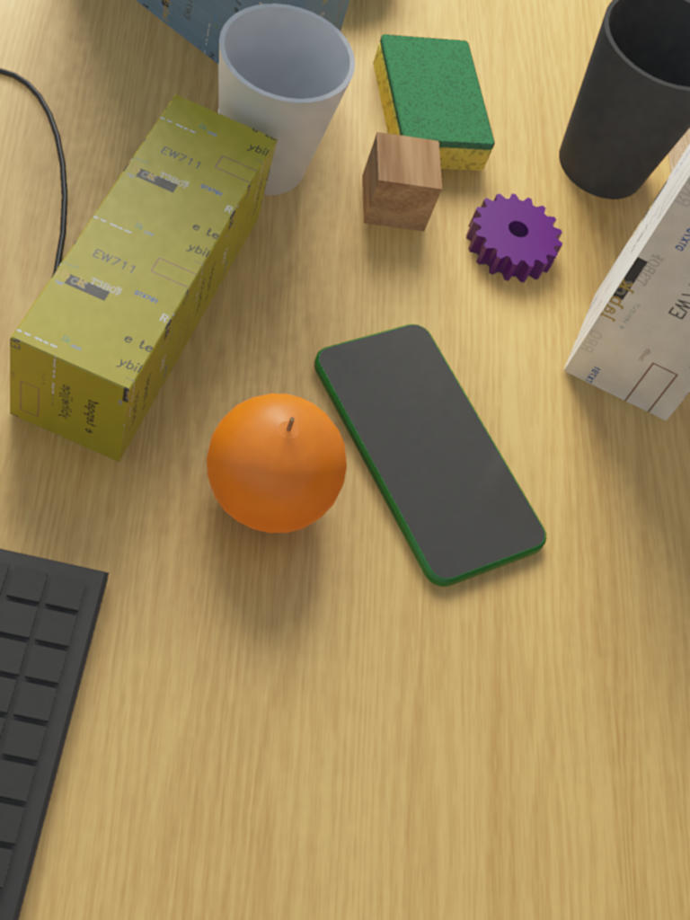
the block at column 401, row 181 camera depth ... 79 cm
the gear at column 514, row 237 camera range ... 82 cm
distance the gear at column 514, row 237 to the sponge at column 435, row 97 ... 11 cm
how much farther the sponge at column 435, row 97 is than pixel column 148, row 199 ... 16 cm
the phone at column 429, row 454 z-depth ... 73 cm
